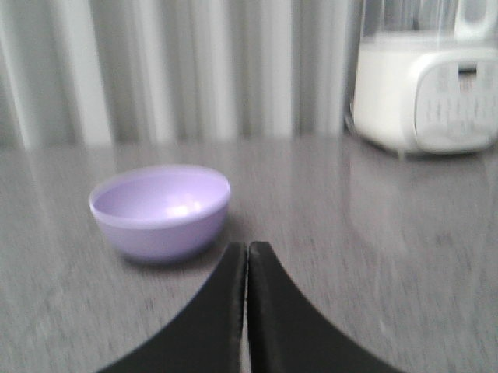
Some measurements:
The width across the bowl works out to 12 centimeters.
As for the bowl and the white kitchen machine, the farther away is the white kitchen machine.
